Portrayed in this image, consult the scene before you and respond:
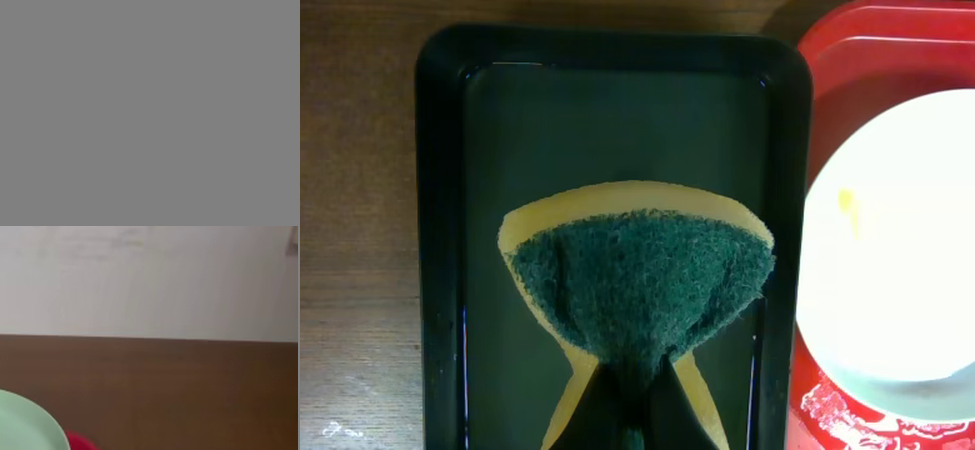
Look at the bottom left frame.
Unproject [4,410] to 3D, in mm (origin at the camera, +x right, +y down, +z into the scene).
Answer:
(-131, 66, 377)

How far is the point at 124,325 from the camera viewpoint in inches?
25.05

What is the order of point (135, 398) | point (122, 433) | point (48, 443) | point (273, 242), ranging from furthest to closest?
point (273, 242) → point (135, 398) → point (122, 433) → point (48, 443)

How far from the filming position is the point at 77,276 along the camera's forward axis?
1.939 feet

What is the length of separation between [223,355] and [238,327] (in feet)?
0.225

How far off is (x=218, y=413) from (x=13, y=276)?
1.036 ft

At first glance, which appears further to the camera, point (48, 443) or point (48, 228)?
point (48, 228)

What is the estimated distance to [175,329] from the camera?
0.655 meters

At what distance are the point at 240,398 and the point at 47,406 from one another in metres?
0.220

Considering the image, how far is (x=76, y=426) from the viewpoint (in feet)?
1.365

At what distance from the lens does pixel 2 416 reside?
1.228 ft

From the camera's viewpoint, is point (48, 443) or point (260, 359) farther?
point (260, 359)

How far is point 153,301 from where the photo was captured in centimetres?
63.0

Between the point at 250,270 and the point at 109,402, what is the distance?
0.293 metres

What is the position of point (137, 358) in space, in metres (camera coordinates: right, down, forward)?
(-0.016, 0.028, 0.581)

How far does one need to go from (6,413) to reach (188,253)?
346 mm

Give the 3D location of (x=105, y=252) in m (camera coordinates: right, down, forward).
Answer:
(-0.059, -0.113, 0.586)

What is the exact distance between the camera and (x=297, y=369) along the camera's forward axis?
0.613 m

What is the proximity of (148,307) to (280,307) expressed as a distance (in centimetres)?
18.9

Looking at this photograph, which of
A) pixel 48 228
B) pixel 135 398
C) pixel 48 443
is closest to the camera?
pixel 48 443

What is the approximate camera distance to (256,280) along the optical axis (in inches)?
25.56

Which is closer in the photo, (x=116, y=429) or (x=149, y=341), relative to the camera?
(x=116, y=429)

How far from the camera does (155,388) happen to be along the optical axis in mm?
513
